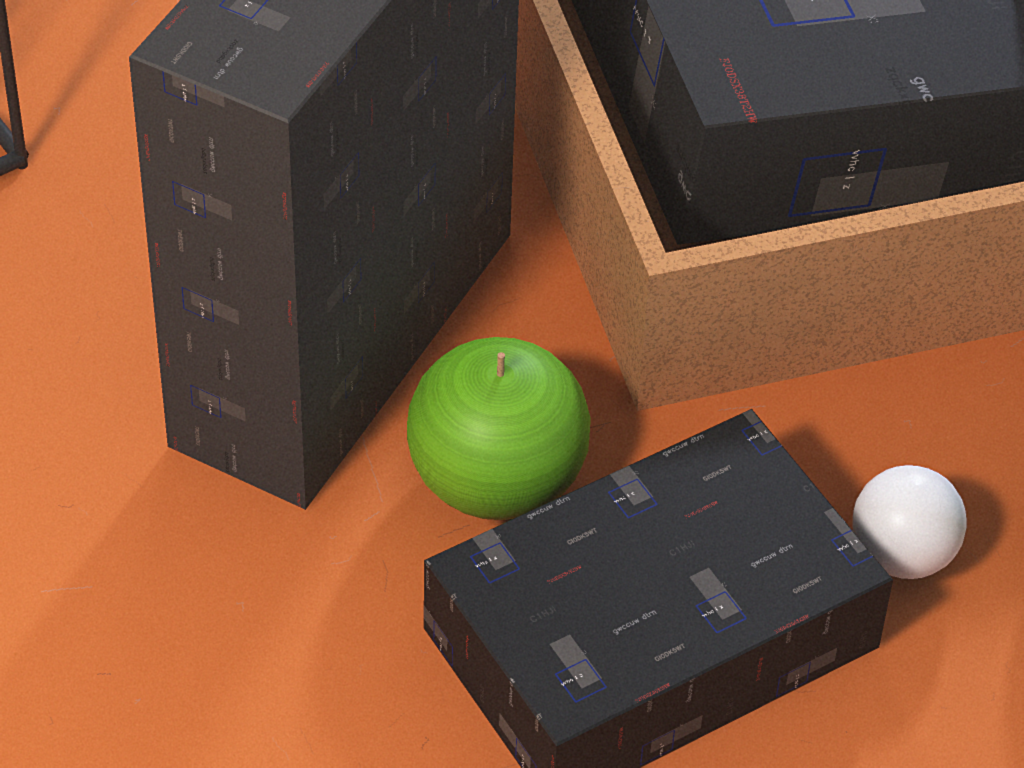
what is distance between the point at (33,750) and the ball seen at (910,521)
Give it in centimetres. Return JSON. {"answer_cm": 30.9}
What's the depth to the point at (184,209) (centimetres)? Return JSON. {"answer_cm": 99.5}
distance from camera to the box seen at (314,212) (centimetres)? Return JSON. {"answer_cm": 98.4}
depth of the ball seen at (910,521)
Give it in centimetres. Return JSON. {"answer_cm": 104.7}
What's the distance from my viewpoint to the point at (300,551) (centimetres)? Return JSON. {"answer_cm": 107.7}
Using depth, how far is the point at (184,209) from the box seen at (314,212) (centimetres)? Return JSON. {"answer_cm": 4.5}
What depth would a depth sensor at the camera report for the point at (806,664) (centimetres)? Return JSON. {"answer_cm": 103.4}
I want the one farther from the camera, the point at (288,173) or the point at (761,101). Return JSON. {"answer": "point at (761,101)"}
